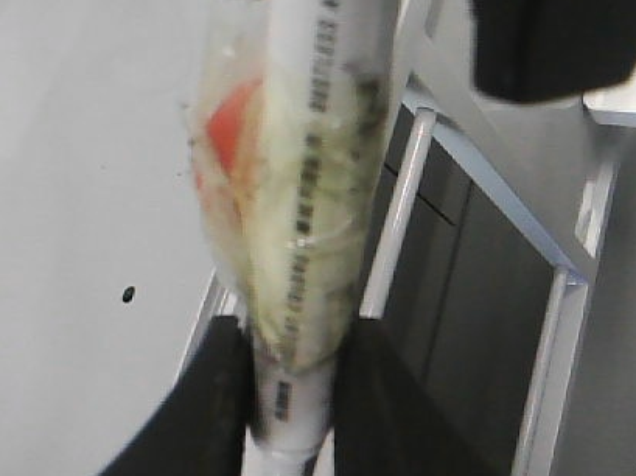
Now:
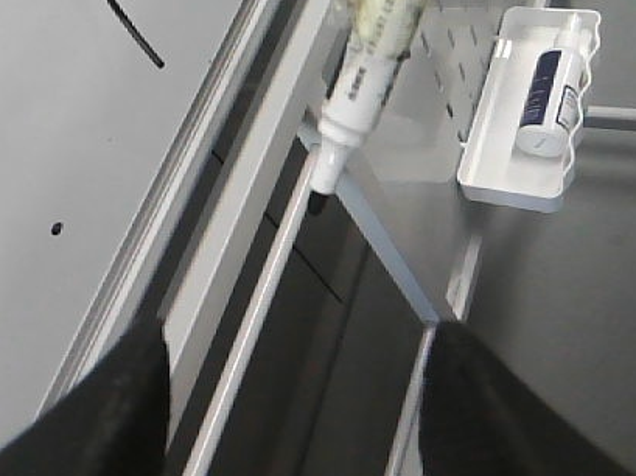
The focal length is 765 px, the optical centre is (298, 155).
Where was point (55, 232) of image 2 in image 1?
[126, 299]
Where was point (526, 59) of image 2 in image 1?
out of view
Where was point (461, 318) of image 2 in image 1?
[593, 253]
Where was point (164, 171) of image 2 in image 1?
hidden
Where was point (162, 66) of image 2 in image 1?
hidden
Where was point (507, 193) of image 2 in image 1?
out of view
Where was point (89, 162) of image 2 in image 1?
[157, 205]
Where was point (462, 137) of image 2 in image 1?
hidden
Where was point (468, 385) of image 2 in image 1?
on the gripper
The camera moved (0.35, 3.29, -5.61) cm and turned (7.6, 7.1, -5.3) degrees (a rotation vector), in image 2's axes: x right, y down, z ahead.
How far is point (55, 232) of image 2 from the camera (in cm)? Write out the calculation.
Same point in image 1: (126, 299)
Lens distortion: small
With the camera's turn undone = (126, 299) rotated by (-7.6, -7.1, 5.3) degrees = (-3, 393)
Parallax in y = 393 - 232 = 161 px
Pixels from centre = 393 - 155 = 238 px
Depth = (focal length * move down - pixels from centre * move ahead) / parallax = (765 * 3.29 - 238 * (-5.61)) / 161 = (2516.85 - (-1335.18)) / 161 = 3852.03 / 161 = 23.9 cm
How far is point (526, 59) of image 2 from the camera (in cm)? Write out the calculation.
Same point in image 1: out of view, so can't triangulate
Depth by eye: about 67.3 cm
